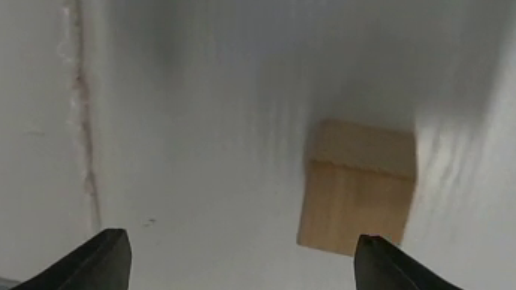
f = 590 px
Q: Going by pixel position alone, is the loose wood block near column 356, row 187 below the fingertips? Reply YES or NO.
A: NO
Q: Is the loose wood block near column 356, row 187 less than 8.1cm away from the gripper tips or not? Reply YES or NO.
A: YES
